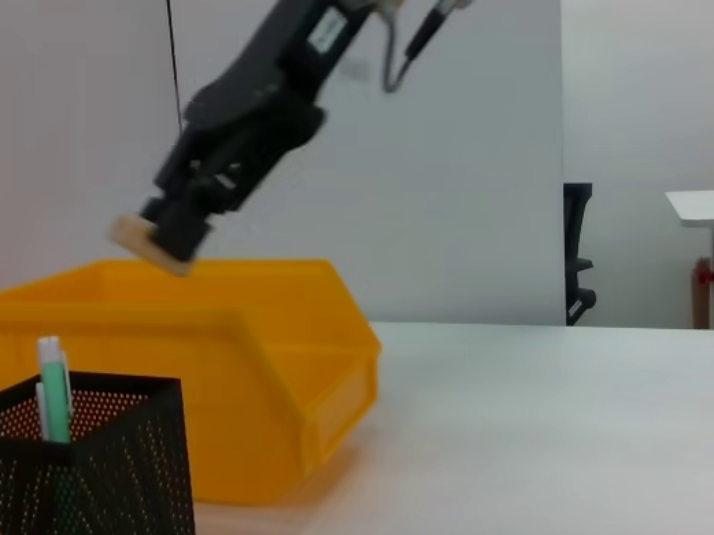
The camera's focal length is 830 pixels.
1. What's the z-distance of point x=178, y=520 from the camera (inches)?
roughly 14.1 inches
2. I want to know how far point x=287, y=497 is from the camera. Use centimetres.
roughly 49.3 centimetres
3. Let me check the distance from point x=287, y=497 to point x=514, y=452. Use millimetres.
roughly 150 millimetres
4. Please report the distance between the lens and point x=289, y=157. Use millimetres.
roughly 887 millimetres
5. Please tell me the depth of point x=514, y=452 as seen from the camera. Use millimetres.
roughly 540 millimetres
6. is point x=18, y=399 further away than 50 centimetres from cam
no
